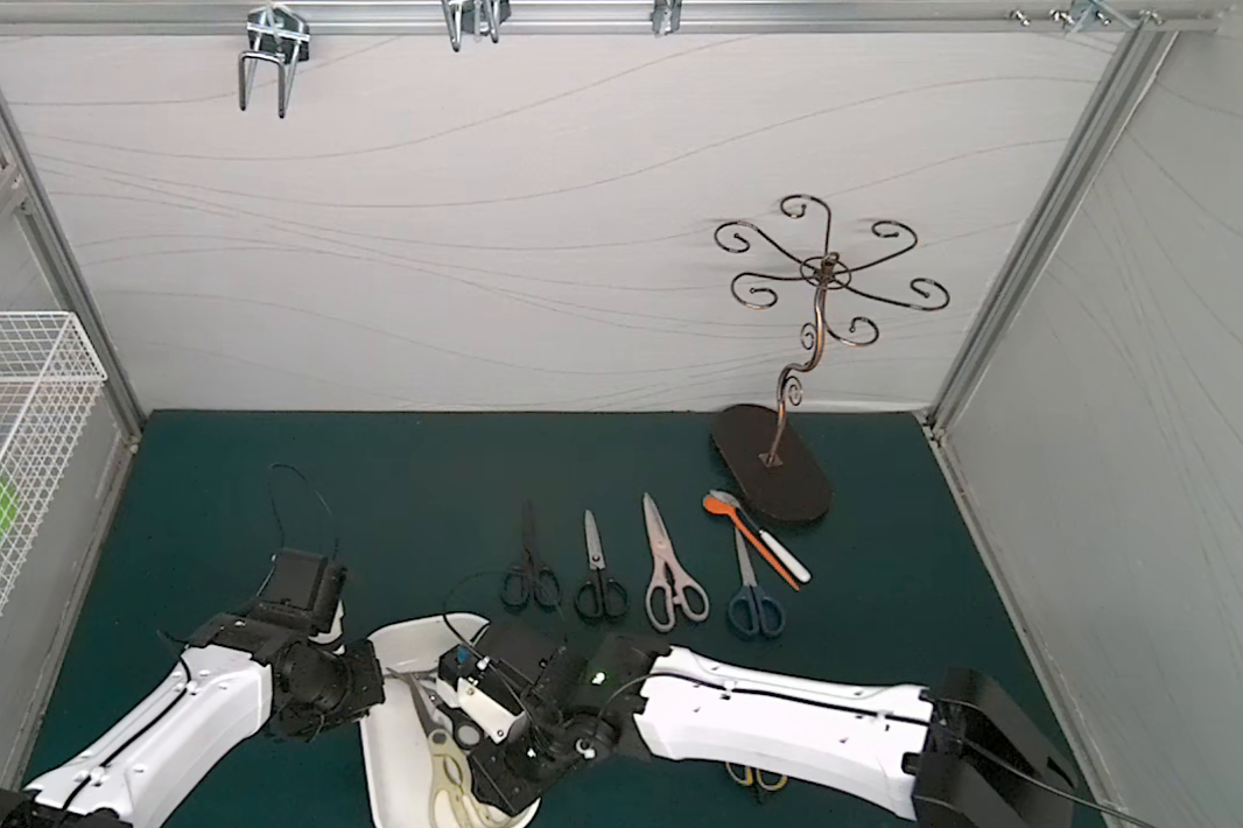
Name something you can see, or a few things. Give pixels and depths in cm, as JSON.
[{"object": "black handled steel scissors", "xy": [603, 596], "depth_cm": 103.8}, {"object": "blue yellow handled scissors", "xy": [752, 610], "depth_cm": 102.6}, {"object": "pink scissors", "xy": [674, 593], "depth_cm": 104.3}, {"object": "large black scissors", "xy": [535, 581], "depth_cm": 106.0}, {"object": "orange spoon", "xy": [711, 504], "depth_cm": 114.0}, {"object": "brown metal hook stand", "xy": [772, 456], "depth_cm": 116.0}]
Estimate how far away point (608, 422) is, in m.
1.221
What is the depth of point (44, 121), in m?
0.930
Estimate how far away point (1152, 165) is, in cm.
88.2
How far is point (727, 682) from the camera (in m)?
0.559
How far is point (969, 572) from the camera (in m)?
1.081
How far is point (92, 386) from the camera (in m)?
0.801
